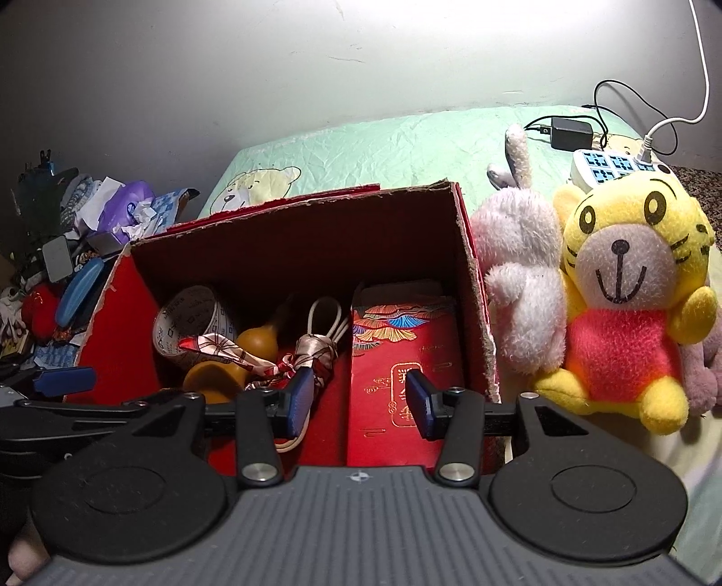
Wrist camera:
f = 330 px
[INFO] point (604,168) depth estimate (cm): 33
[INFO] farthest of point (352,244) and point (426,209): point (352,244)
[INFO] point (312,454) distance from viewpoint (cm): 25
[INFO] farther from lens, point (443,259) or point (469,293): point (443,259)
